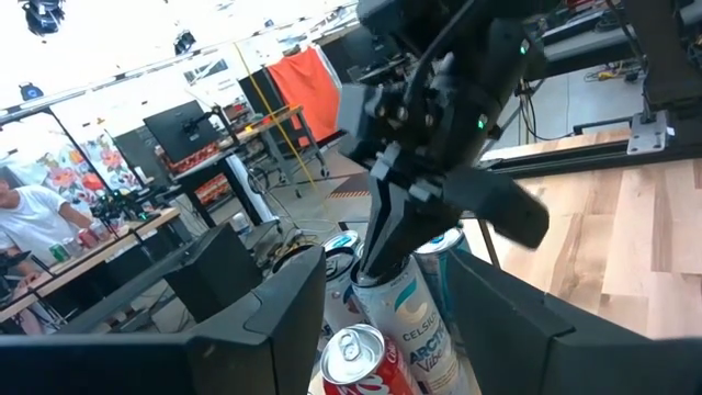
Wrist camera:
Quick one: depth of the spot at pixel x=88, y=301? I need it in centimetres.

243 centimetres

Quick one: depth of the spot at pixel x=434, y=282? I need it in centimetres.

34 centimetres

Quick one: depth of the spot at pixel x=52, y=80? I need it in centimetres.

392 centimetres

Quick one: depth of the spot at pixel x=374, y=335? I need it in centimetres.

27 centimetres

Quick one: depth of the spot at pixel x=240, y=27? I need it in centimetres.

506 centimetres

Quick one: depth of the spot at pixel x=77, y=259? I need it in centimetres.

227 centimetres

